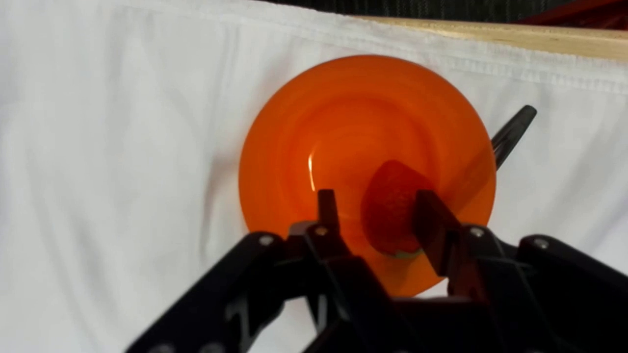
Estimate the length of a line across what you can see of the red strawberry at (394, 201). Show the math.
Physical span ≈ 4.6 cm
Edges: (384, 254), (402, 163)
Span in pixels = √((402 - 384)² + (254 - 163)²) = 93 px
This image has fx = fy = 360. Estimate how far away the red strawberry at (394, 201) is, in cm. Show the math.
Depth = focal length × physical span / span in pixels = 360 × 4.6 / 93 = 17.8 cm
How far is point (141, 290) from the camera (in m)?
0.238
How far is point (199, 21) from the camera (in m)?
0.206
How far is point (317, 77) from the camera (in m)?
0.175
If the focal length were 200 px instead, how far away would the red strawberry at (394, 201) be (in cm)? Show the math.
Depth = focal length × physical span / span in pixels = 200 × 4.6 / 93 = 9.9 cm
